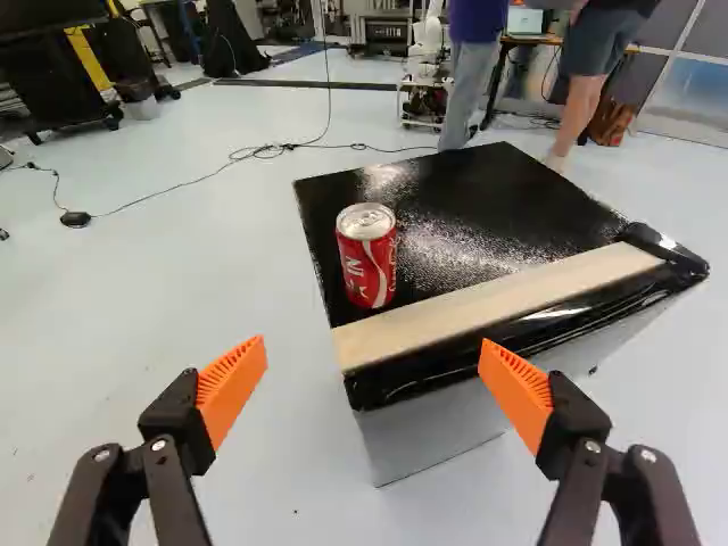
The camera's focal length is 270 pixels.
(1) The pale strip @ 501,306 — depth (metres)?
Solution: 0.308 m.
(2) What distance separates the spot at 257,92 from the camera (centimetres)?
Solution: 378.5 cm.
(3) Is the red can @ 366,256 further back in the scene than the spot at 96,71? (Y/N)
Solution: N.
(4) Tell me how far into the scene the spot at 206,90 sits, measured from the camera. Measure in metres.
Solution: 3.938 m.
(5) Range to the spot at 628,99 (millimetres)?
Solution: 2498 mm.
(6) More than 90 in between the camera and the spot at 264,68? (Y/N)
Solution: Y.
